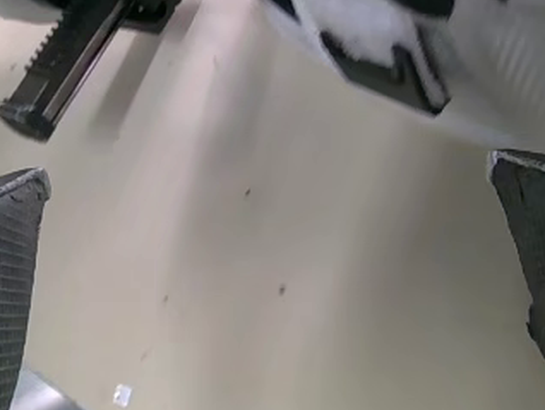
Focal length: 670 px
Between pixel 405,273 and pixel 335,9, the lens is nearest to pixel 335,9.
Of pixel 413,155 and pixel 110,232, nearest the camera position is pixel 413,155.
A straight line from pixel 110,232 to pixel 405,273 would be 84 millimeters long.
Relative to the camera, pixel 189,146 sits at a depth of 179 millimeters.
